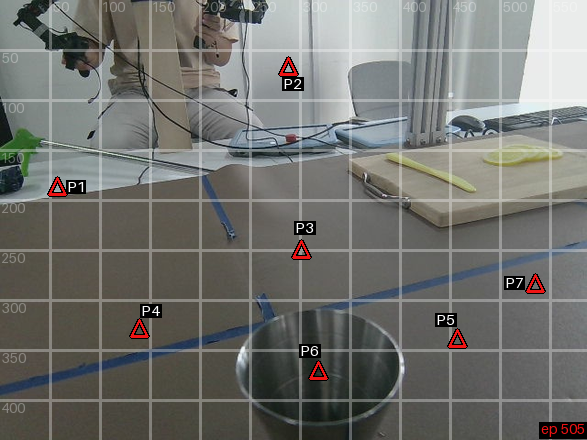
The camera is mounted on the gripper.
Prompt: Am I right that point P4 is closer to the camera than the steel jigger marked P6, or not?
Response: no

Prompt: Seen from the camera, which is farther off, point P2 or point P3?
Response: point P2

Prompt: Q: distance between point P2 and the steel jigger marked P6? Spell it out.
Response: two hundred sixty-three centimetres

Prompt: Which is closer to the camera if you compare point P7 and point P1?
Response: point P7

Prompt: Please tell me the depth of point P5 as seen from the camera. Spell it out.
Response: thirty centimetres

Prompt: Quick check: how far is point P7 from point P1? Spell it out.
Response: one hundred centimetres

